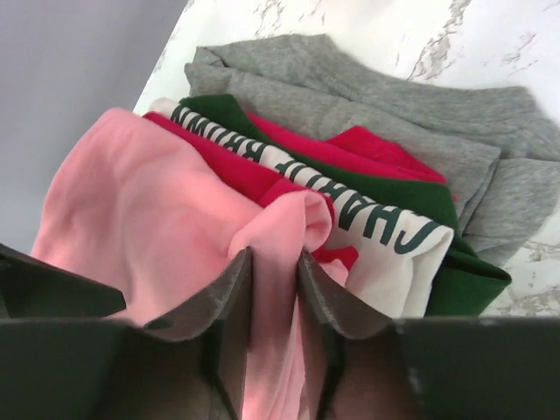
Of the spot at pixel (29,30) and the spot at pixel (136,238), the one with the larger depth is the spot at pixel (29,30).
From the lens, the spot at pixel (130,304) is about 19.8 cm away.
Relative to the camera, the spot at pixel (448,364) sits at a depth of 3.1 cm.
